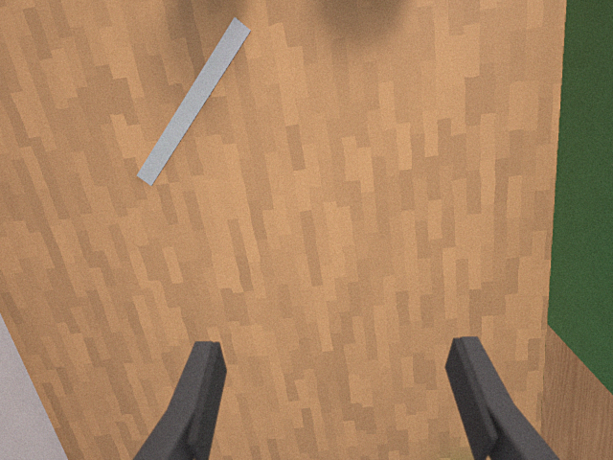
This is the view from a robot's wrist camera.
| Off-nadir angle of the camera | 20 degrees |
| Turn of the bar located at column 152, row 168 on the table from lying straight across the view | 52 degrees |
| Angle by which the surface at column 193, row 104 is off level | 0 degrees |
